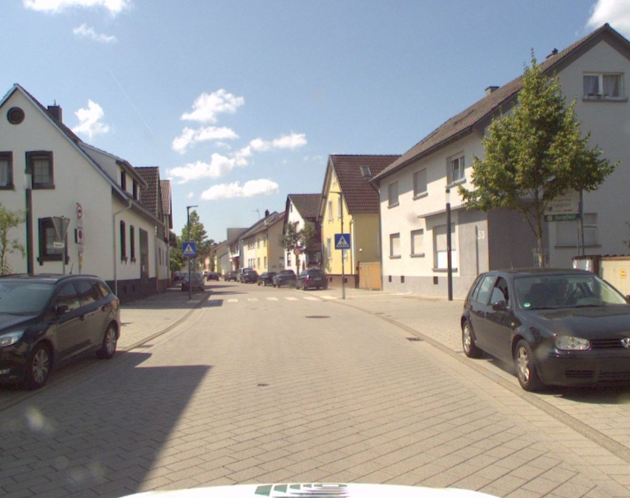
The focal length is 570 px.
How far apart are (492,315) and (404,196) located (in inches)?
910

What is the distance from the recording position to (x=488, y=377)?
7696mm

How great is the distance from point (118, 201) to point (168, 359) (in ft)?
56.4

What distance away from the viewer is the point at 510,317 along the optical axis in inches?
291

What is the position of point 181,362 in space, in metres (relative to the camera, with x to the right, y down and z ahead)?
(-2.22, 1.86, 9.23)

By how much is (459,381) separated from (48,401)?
5195 mm

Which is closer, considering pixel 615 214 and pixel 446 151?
pixel 615 214

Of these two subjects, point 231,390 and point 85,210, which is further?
point 85,210

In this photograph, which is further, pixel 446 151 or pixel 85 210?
pixel 446 151

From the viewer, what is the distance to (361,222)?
3950 cm

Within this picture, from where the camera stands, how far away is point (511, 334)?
730cm

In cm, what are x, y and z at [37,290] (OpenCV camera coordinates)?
(-420, 63, 837)

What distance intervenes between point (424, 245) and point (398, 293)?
3.22 m

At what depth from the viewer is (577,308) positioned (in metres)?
7.02

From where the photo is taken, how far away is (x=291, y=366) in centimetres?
846

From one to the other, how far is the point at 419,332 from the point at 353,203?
1080 inches

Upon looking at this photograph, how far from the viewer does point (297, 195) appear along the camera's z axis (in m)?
57.7

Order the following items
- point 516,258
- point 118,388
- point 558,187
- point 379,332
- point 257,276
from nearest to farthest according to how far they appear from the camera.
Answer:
point 118,388 < point 379,332 < point 558,187 < point 516,258 < point 257,276

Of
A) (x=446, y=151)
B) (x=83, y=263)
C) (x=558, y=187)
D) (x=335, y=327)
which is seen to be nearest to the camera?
(x=335, y=327)

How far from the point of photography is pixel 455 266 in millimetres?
24535

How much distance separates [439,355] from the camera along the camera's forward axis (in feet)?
31.9

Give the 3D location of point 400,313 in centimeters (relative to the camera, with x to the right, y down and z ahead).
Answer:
(258, 199, 1752)

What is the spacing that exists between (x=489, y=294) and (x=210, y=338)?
6369 millimetres
